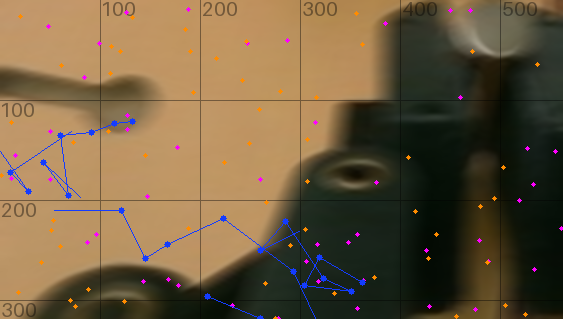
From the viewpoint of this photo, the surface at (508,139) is 3 inches away.
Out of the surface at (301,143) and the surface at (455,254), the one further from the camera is the surface at (301,143).
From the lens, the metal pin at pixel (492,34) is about 3 inches away.
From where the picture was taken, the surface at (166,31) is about 5 inches away.
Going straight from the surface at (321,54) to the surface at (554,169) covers 2 inches.
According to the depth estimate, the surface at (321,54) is 5 inches from the camera.
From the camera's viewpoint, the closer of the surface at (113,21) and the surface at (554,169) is the surface at (554,169).
